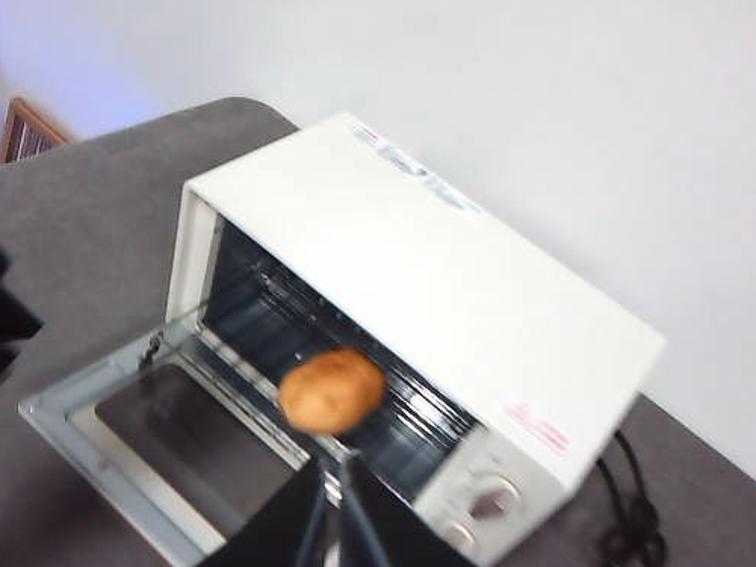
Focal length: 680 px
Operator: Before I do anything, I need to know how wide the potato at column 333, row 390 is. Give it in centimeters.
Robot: Roughly 8.3 centimeters
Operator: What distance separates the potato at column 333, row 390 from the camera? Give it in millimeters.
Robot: Roughly 519 millimeters
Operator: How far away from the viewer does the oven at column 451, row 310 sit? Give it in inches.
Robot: Roughly 19.6 inches
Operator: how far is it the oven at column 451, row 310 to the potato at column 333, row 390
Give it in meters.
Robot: Roughly 0.108 meters
